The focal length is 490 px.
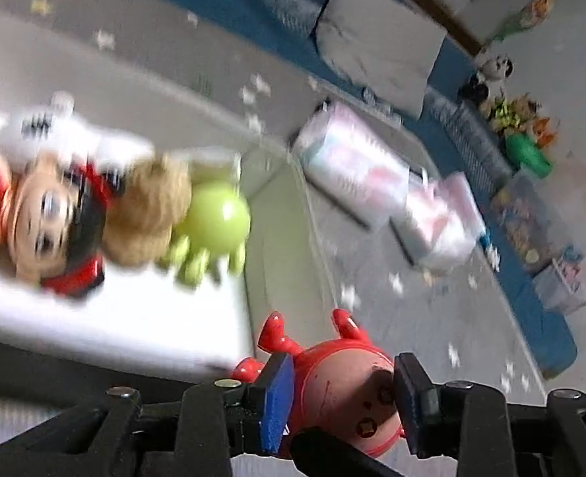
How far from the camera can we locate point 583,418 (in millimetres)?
80

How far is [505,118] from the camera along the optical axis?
2281mm

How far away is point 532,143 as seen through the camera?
2167mm

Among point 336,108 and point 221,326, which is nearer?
point 221,326

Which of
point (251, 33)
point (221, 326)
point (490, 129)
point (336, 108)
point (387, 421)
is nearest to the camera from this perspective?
point (387, 421)

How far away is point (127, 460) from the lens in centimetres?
7.9

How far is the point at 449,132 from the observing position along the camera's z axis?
2401 millimetres

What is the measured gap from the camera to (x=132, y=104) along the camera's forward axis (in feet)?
1.008

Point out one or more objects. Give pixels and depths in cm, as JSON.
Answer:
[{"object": "tan plush", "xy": [151, 204], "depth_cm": 25.7}, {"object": "green toy", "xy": [217, 220], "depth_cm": 30.5}, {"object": "doll", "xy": [39, 217], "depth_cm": 21.0}, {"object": "white plush", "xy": [59, 131], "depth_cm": 25.0}]

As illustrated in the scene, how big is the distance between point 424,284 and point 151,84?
14.61 inches

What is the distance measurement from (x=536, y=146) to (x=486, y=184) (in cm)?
39.1

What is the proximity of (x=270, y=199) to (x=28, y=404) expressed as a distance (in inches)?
8.91

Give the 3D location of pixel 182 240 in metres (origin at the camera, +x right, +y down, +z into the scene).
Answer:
(-0.070, 0.001, 0.304)

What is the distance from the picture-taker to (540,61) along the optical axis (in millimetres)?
2286

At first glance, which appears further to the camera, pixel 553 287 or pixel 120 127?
pixel 553 287

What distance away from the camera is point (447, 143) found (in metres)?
2.291

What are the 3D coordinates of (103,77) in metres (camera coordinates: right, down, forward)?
(-0.124, -0.103, 0.288)

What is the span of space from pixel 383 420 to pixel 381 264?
0.346 meters
